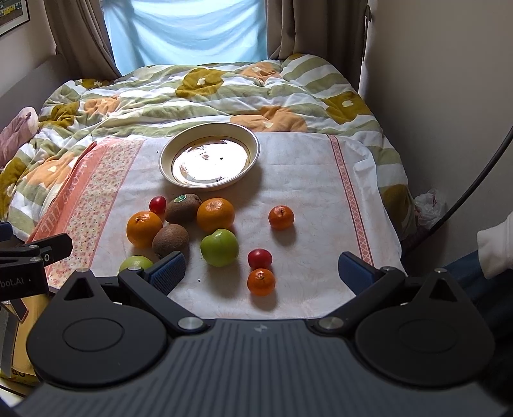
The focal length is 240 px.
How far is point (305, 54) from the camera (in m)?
1.130
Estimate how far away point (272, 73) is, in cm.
118.1
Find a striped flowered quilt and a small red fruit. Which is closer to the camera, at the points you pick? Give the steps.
Striped flowered quilt: at (300, 93), depth ≈ 94.5 cm
Small red fruit: at (259, 258), depth ≈ 32.0 cm
Depths: 32.0 < 94.5
Closer: small red fruit
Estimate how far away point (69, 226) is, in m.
0.377
